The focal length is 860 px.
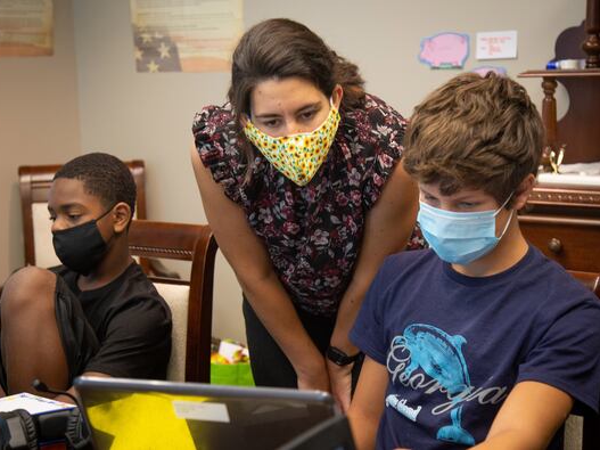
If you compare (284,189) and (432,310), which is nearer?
(432,310)

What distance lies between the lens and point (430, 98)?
4.38ft

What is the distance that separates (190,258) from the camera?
1.88 meters

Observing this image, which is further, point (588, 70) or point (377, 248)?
point (588, 70)

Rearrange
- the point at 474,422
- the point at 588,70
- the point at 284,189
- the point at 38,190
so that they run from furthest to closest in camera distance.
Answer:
the point at 38,190 > the point at 588,70 > the point at 284,189 > the point at 474,422

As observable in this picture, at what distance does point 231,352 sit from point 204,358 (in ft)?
4.95

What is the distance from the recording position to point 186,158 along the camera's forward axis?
12.2ft

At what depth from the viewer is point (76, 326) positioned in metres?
1.76

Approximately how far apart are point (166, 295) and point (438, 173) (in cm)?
84

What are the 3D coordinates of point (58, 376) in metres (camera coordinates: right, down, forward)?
(-0.47, 0.30, 1.70)

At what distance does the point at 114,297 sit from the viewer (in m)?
1.90

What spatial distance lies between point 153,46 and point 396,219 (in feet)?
7.76

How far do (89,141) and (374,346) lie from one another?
112 inches

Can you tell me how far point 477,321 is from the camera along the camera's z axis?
1.25 m

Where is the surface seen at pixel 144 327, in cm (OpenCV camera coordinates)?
(-32, 21, 179)

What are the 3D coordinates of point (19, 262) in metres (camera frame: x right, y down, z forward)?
(-1.19, 0.16, 3.67)

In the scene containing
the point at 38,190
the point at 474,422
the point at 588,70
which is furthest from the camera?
the point at 38,190

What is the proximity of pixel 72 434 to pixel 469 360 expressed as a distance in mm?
557

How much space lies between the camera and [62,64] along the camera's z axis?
385 centimetres

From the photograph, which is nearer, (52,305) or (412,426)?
(412,426)

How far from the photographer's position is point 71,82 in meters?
3.91

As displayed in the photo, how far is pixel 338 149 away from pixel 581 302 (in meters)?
0.59

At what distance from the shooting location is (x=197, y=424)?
0.89 meters
